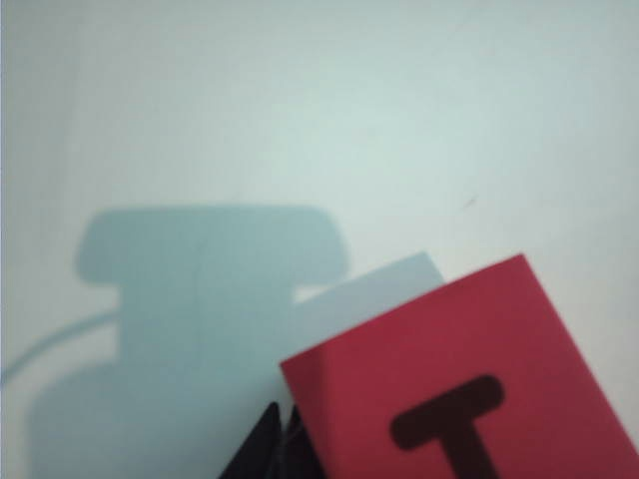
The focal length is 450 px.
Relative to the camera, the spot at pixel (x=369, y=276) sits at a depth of 13.5cm.
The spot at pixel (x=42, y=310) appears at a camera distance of 14.7cm.
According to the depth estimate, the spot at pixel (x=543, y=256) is 13.0cm from the camera.
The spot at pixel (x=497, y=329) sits 8.8cm from the camera.
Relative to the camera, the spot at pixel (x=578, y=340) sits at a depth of 12.5cm.
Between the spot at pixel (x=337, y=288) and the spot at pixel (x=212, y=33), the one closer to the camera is the spot at pixel (x=337, y=288).
